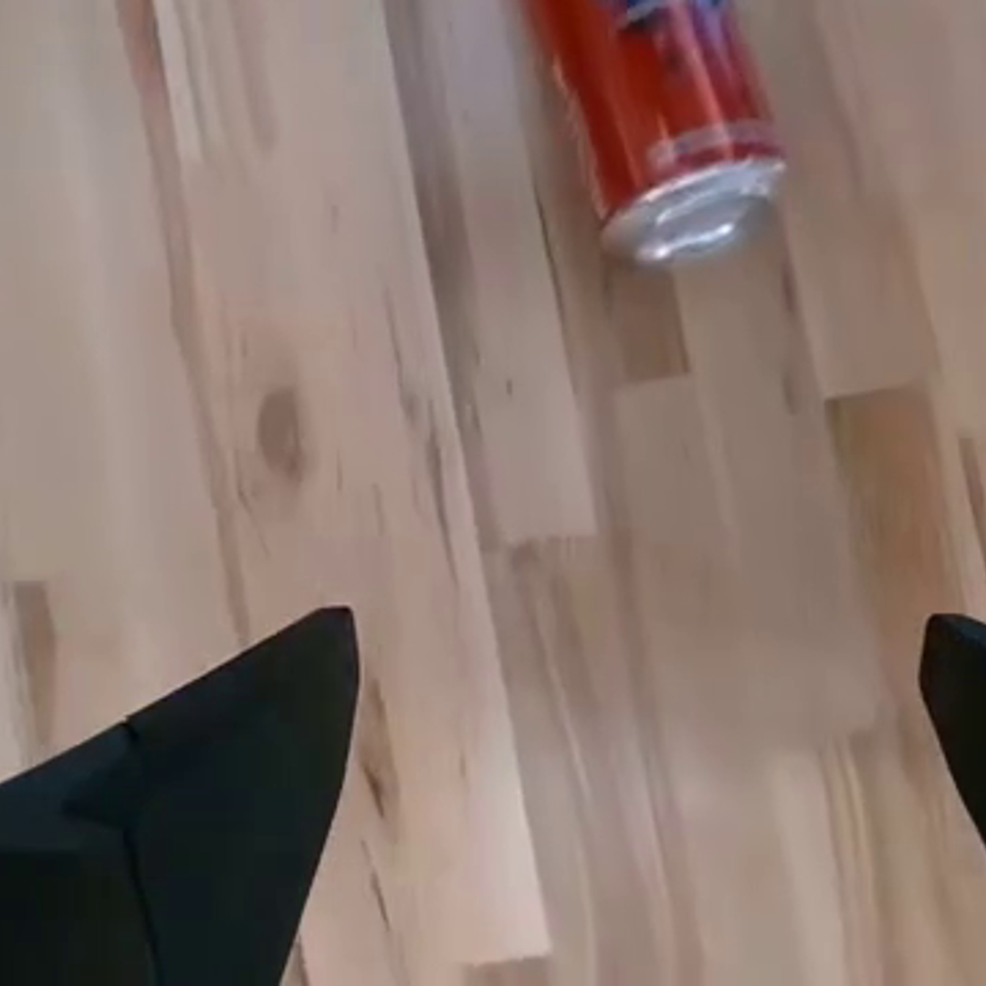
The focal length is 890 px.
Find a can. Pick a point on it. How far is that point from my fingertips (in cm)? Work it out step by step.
Where the fingertips would meet: at (665, 643), depth ≈ 10.9 cm
Can: at (650, 64), depth ≈ 26.6 cm
Forward = object depth − fingertip depth = 26.6 − 10.9 = 15.7 cm
Right of the fingertips ≈ 1.1 cm
Down from the fingertips ≈ -14.7 cm
Straight-line distance = √(forward² + right² + down²) = √(15.7² + 1.1² + (-14.7)²) = 21.5 cm
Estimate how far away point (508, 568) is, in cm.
32.2
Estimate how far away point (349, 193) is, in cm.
33.4
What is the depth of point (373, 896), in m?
0.316
